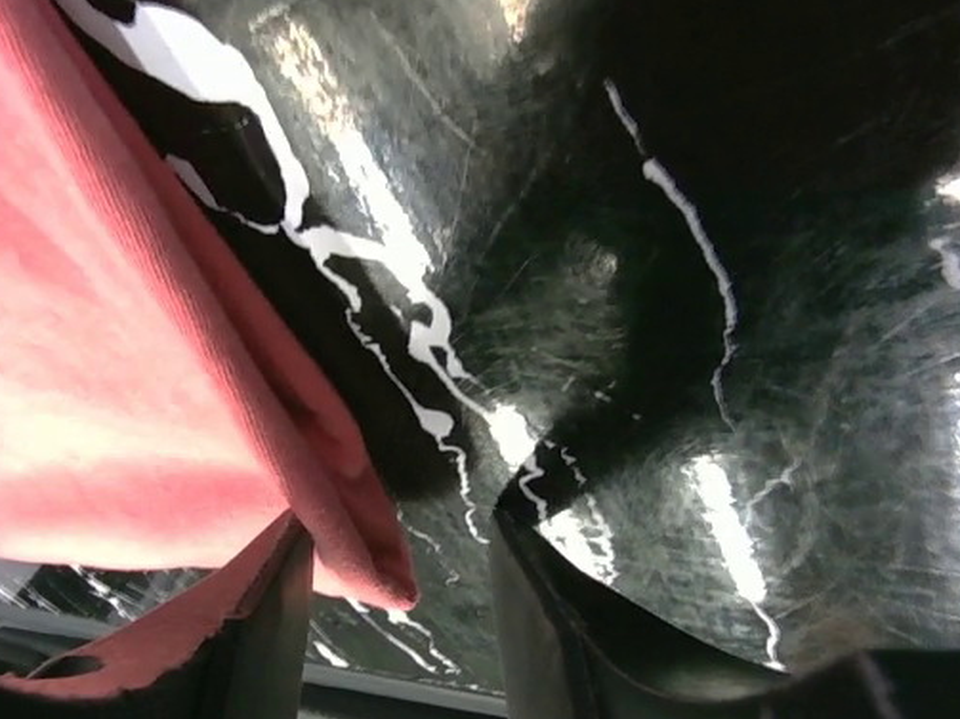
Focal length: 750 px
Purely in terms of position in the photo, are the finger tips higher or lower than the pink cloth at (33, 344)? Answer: Lower
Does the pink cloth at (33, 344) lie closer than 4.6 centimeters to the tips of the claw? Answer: No
